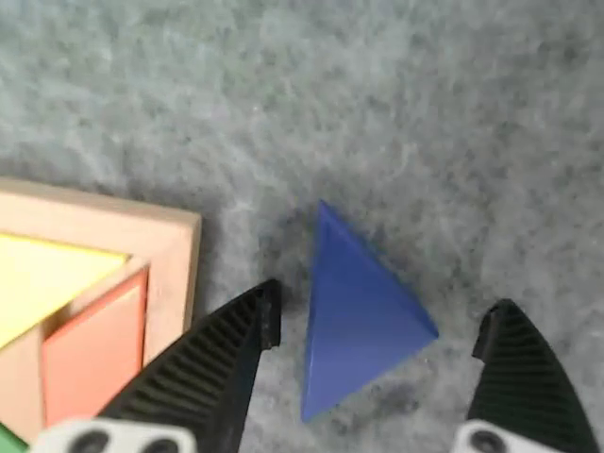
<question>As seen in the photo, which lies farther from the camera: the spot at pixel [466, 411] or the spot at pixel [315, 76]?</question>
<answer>The spot at pixel [466, 411]</answer>
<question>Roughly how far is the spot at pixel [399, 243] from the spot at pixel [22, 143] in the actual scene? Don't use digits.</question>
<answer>Ten centimetres</answer>
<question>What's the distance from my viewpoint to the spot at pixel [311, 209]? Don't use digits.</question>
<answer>Eleven centimetres</answer>
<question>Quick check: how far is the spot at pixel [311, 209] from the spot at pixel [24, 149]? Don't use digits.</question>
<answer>Seven centimetres</answer>
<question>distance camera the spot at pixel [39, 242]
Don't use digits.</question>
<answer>Ten centimetres</answer>
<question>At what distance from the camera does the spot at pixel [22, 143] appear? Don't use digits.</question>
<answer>Eleven centimetres</answer>
